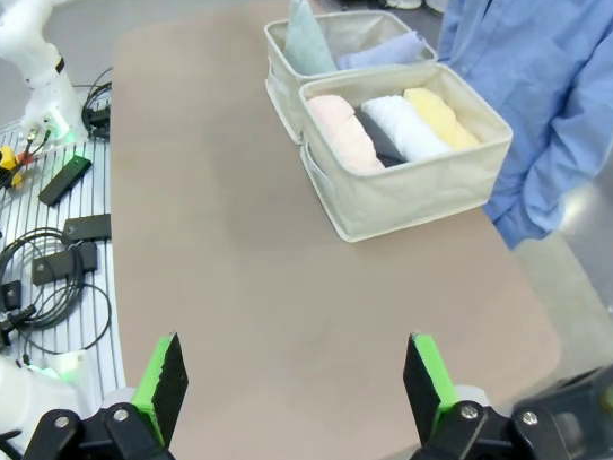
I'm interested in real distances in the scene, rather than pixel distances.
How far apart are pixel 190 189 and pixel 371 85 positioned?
0.353m

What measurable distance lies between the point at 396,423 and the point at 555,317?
141.6 centimetres

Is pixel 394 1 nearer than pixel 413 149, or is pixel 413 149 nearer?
pixel 413 149

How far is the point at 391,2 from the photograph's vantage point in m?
2.954

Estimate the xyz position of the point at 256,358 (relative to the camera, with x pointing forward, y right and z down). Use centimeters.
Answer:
(50.7, -6.3, 16.5)

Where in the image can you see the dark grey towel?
[376,137]

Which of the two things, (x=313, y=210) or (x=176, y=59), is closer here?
(x=313, y=210)

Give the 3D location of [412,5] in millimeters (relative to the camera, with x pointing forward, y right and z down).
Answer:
(2974, 894, -1852)

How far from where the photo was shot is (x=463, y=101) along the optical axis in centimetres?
64.4

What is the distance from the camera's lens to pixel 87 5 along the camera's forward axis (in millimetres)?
3267

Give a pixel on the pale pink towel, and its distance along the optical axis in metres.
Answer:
(341, 135), 0.588 metres

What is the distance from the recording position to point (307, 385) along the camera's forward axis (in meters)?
0.487

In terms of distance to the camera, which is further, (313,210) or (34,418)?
(313,210)

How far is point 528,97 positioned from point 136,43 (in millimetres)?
964

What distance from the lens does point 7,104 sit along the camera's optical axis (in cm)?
232.5

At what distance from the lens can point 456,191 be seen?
0.597 m

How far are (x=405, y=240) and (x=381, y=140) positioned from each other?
16.6cm

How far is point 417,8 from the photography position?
3.017 m

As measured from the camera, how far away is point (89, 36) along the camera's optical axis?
280.7 centimetres
